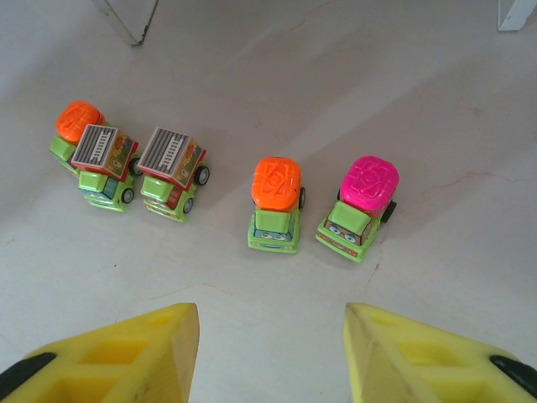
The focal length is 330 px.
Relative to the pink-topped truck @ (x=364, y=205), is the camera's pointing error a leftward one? yes
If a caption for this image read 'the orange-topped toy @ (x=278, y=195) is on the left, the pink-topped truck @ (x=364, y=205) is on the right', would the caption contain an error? no
